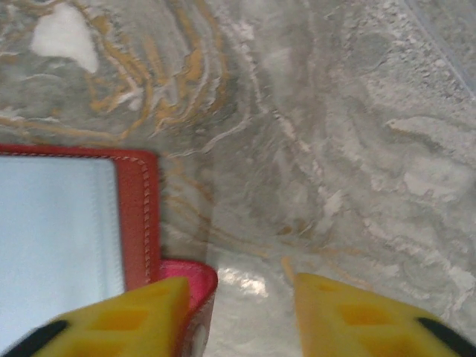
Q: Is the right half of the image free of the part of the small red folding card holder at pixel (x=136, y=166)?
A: Yes.
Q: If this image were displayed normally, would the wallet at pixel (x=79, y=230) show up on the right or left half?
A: Left.
